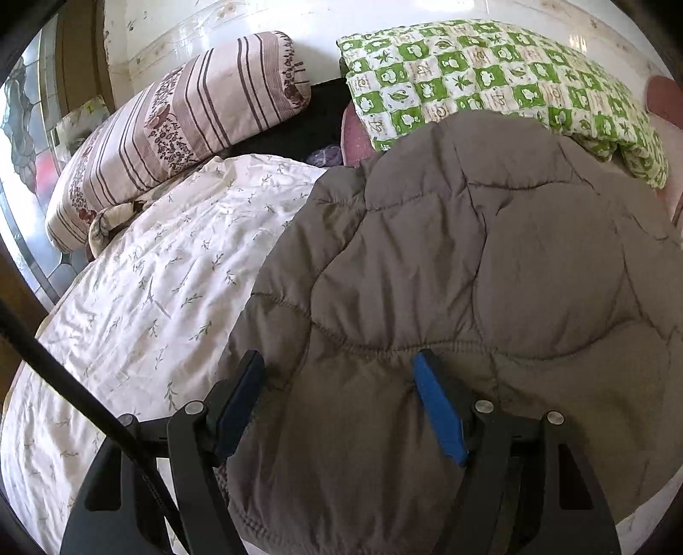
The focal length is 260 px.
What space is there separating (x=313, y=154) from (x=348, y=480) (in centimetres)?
50.3

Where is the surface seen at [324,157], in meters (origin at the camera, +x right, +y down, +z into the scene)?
(-0.029, -0.242, 0.454)

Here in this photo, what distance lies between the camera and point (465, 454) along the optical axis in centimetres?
5.6

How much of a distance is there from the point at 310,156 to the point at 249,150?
12.2cm

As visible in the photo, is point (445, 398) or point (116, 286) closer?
point (445, 398)

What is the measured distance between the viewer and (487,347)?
102 mm

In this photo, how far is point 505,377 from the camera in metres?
0.091

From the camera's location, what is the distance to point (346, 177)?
21.6 cm

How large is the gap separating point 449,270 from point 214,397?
4.60 inches

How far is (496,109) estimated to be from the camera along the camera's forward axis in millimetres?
248

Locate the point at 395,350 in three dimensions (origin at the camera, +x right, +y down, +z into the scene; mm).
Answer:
(26, 30, 119)

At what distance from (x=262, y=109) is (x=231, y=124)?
0.202 feet

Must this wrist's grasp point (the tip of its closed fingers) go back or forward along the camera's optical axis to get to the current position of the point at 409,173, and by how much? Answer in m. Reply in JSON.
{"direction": "forward", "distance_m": 0.038}

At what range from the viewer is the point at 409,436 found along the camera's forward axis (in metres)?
0.090

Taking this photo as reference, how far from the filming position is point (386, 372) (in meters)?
0.112

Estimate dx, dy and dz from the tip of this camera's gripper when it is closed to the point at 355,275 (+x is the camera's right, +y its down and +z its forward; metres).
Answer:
(0.009, -0.040, 0.017)

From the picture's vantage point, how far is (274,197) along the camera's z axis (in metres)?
0.379

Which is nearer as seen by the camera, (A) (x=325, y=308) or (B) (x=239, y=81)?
(A) (x=325, y=308)

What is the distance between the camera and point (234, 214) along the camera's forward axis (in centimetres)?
36.2

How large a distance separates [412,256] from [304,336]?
0.070m

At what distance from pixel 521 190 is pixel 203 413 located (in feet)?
0.597

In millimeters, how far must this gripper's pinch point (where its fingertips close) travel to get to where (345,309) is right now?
23

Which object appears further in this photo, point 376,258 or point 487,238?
point 376,258

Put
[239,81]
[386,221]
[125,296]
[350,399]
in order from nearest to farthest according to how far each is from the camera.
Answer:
1. [350,399]
2. [386,221]
3. [125,296]
4. [239,81]

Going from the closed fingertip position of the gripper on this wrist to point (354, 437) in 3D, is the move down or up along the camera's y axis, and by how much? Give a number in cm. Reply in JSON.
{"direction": "down", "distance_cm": 2.6}

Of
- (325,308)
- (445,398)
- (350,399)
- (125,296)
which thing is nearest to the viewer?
(445,398)

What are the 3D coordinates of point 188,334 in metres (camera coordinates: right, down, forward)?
(-0.142, 0.045, 0.214)
